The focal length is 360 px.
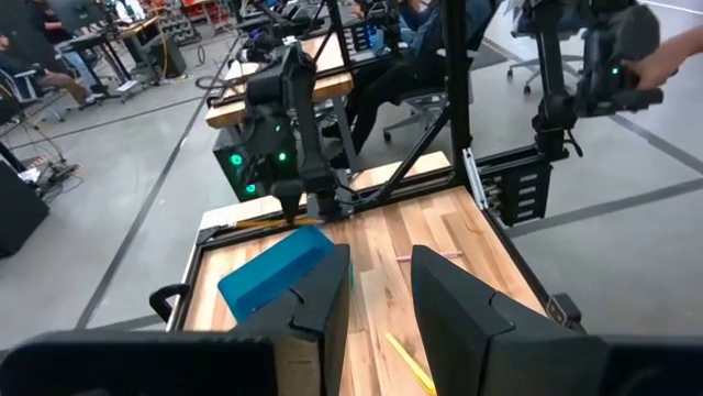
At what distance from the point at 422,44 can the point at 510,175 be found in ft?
4.852

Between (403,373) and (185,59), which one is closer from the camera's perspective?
(403,373)

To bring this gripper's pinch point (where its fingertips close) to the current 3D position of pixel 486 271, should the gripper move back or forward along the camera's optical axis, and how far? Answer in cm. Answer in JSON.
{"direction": "forward", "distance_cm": 61.3}

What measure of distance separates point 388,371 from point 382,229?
1.160ft

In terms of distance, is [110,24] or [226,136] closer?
[226,136]

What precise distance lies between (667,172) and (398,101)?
1615mm

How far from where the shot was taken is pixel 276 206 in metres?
1.055

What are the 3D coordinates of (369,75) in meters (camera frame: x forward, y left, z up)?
(2.363, -0.104, 0.837)

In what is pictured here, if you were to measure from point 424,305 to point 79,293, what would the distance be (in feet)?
9.660

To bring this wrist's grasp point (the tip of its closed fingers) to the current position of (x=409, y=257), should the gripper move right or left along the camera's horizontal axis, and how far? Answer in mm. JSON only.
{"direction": "right", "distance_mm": 113}

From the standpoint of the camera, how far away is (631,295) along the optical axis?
1509mm

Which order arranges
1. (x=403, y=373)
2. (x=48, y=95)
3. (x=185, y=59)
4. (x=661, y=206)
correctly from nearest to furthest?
(x=403, y=373) → (x=661, y=206) → (x=48, y=95) → (x=185, y=59)

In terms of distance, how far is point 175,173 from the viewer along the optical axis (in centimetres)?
336.0

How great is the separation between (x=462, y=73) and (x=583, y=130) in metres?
2.229

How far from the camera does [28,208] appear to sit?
307.3 cm

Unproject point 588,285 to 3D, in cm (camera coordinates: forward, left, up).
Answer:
(158.6, -105.4, -37.7)

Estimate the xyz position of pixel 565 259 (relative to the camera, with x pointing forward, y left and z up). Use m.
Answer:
(1.717, -1.027, -0.280)

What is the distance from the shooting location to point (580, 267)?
1.663 meters

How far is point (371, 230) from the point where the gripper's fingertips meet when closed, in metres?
0.785

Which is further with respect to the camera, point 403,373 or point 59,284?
point 59,284

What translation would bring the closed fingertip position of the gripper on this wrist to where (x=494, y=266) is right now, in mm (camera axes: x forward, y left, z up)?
(615, -278, -114)

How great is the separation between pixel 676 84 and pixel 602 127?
813mm

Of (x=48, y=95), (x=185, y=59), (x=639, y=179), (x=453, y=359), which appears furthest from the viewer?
(x=185, y=59)

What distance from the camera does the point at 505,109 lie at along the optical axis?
9.406 feet

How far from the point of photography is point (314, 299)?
0.232 ft

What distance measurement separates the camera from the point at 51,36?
16.784ft

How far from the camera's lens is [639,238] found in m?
1.712
